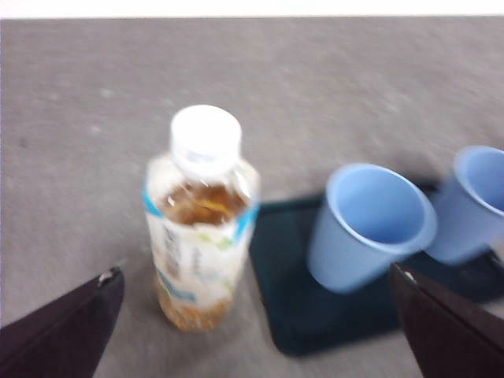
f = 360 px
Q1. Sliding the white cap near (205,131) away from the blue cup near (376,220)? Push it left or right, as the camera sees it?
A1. left

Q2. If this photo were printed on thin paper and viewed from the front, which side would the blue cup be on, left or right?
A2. right

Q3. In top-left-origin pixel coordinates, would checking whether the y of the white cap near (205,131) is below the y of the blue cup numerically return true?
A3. yes

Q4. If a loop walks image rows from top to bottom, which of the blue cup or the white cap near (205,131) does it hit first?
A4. the white cap

